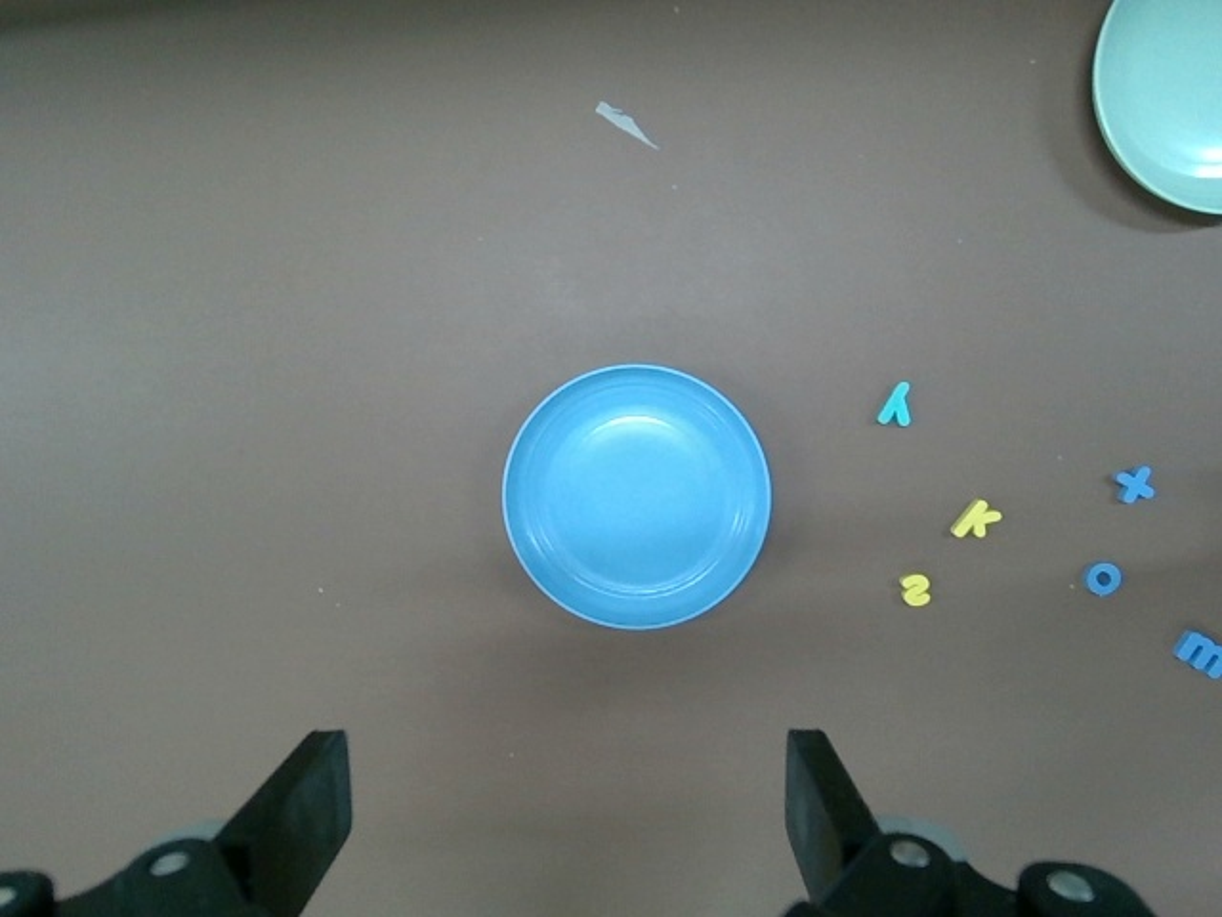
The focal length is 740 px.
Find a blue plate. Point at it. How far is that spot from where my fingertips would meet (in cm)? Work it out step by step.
Where the fingertips would meet: at (570, 746), depth ≈ 16.4 cm
Blue plate: at (634, 495), depth ≈ 56.5 cm
Ahead = object depth − fingertip depth = 56.5 − 16.4 = 40.1 cm
Right of the fingertips ≈ 2.4 cm
Down from the fingertips ≈ -4.0 cm
Distance = √(ahead² + right² + down²) = √(40.1² + 2.4² + (-4.0)²) = 40.4 cm
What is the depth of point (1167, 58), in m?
0.519
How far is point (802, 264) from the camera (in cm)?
54.7
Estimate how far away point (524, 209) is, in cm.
55.2
